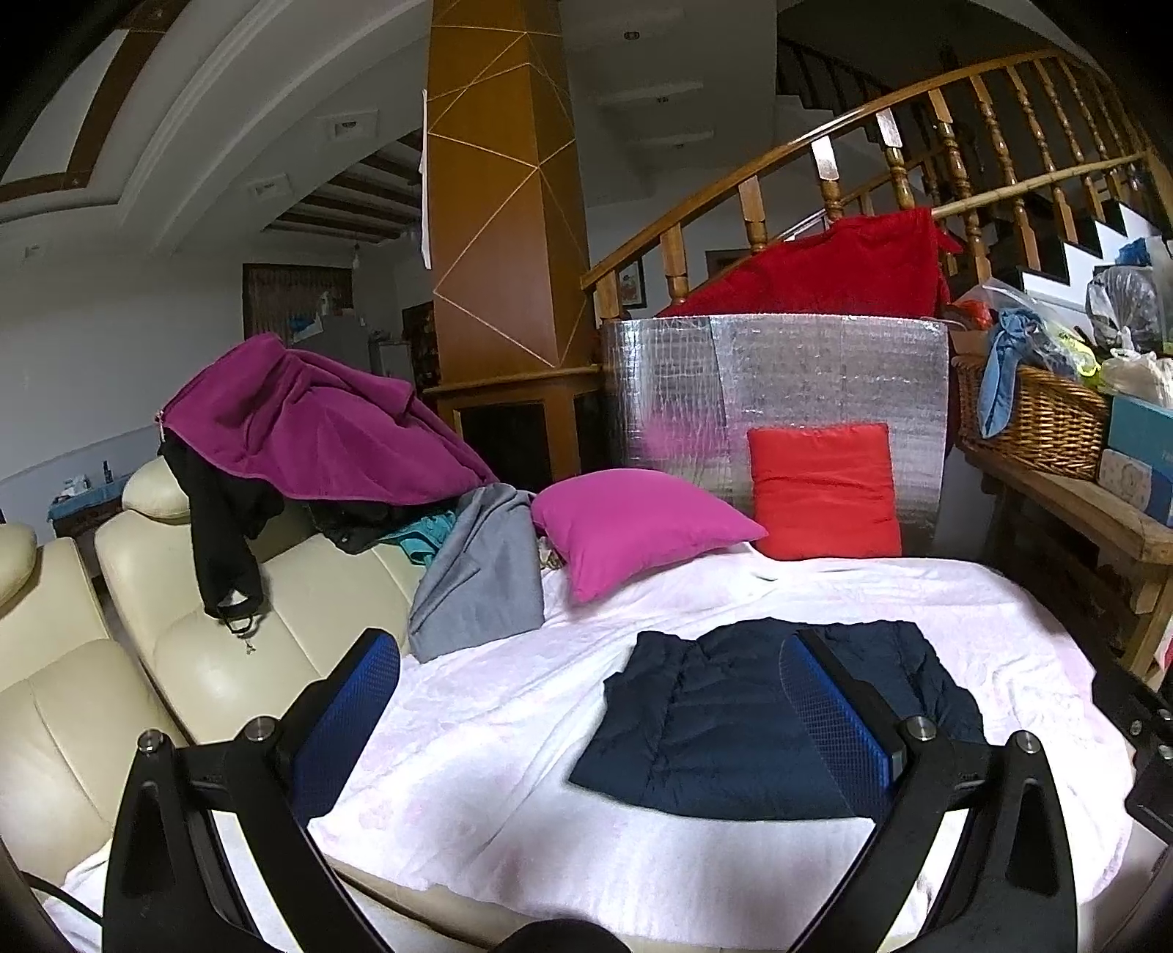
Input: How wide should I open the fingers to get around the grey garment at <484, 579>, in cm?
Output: Looks like 23.8 cm.
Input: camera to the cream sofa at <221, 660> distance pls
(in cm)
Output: Roughly 46.0 cm.
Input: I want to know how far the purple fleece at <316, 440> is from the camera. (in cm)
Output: Around 66.8 cm.
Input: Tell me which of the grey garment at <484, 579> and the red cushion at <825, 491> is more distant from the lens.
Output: I think the red cushion.
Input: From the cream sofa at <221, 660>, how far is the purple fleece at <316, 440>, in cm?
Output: About 39.7 cm.
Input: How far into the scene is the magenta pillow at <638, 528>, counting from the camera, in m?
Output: The magenta pillow at <638, 528> sits about 0.815 m away.
